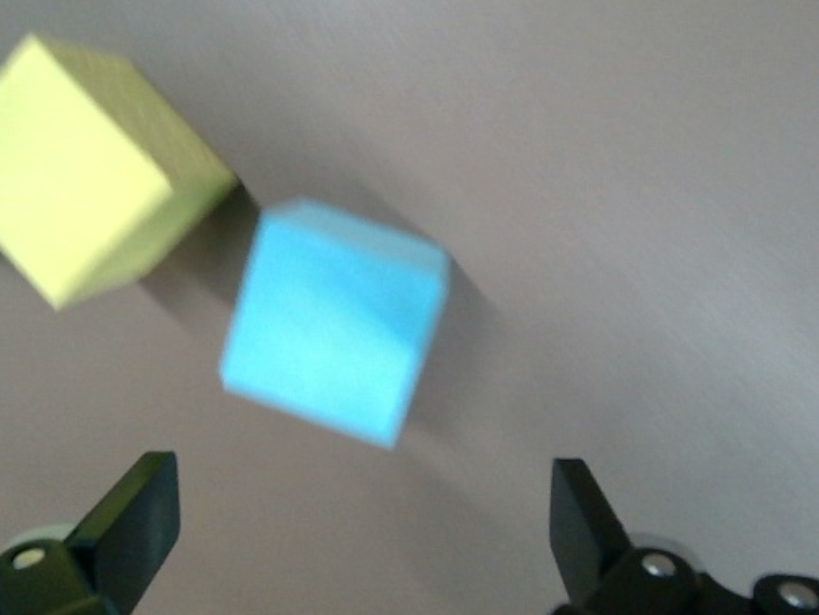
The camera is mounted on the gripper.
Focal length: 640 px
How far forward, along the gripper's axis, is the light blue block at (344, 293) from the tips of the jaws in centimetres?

Approx. 4.3cm.

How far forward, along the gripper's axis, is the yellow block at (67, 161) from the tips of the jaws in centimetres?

Approx. 4.5cm.

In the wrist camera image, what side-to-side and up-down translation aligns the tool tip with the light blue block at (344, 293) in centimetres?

Move 0.9cm left and 4.5cm up to align with the light blue block at (344, 293).

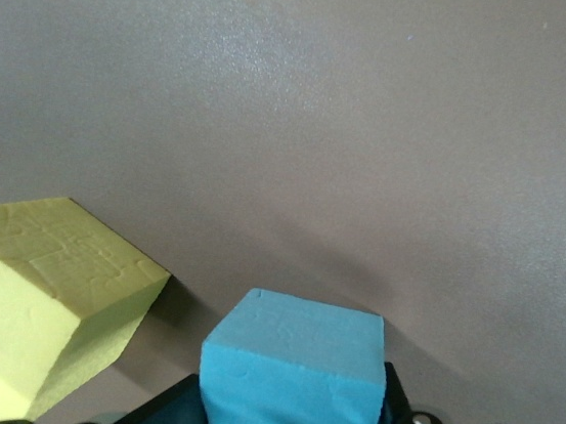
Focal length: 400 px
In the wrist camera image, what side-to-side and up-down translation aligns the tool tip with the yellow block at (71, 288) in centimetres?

Move 7.7cm left and 4.7cm up to align with the yellow block at (71, 288).

